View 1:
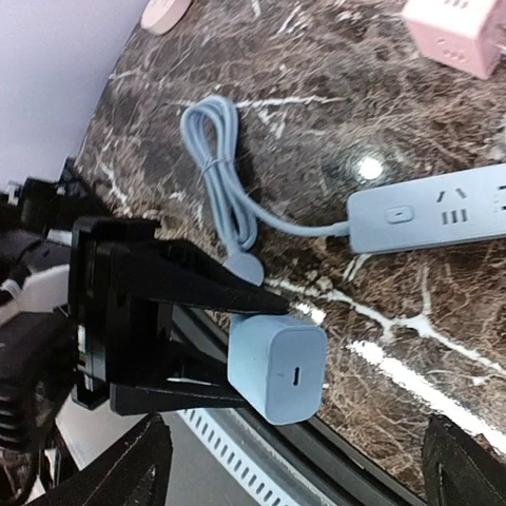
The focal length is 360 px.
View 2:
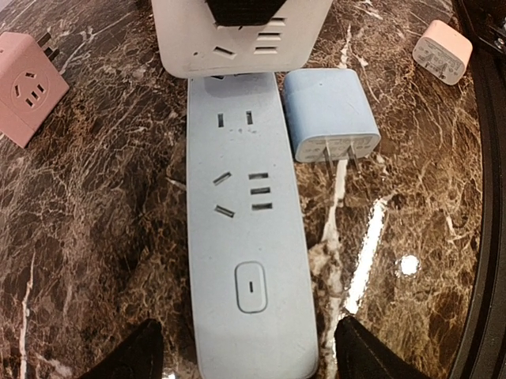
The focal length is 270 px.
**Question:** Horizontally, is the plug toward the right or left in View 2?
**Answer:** left

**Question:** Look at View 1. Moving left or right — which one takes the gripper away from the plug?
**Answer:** left

